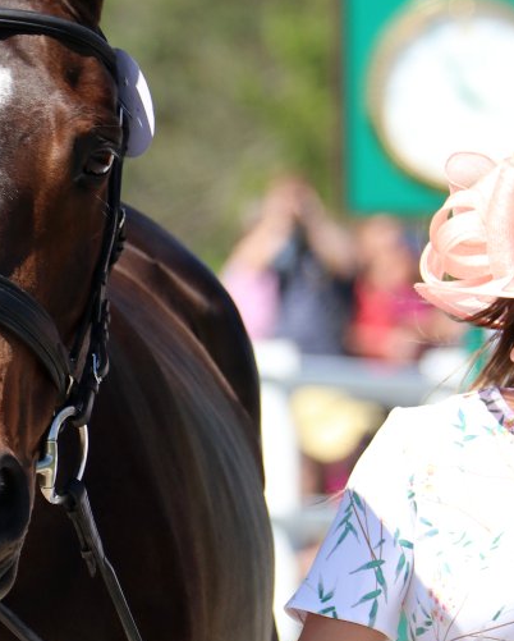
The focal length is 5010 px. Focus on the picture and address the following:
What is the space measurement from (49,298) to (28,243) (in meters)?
0.11

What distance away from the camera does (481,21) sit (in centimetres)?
1917

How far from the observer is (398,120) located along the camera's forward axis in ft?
62.9

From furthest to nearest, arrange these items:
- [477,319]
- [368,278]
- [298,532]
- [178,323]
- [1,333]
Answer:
1. [368,278]
2. [298,532]
3. [178,323]
4. [477,319]
5. [1,333]

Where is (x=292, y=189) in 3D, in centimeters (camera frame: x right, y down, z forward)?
(16, -60, 2294)

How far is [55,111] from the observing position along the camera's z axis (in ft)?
19.0

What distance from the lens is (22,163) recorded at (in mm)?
5669

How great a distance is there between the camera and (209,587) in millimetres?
7475

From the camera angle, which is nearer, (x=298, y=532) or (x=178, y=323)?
(x=178, y=323)

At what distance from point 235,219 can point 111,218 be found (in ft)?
210

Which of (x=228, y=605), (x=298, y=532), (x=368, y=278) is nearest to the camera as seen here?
(x=228, y=605)

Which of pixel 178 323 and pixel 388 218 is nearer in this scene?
pixel 178 323

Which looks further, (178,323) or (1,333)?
(178,323)

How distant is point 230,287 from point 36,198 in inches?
717

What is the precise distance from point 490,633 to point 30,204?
2.69 ft

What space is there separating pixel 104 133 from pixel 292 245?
17.3 meters

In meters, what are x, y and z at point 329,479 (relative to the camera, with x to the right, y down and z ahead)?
(0.32, 0.70, 22.20)

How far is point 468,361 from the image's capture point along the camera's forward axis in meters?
6.80

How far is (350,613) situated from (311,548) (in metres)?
15.5

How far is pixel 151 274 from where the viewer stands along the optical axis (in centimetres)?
958

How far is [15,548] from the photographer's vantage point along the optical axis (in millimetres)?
5374

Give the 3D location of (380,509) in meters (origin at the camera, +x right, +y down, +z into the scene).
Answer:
(0.15, 0.24, 6.23)

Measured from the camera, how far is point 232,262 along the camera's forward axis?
2508 cm
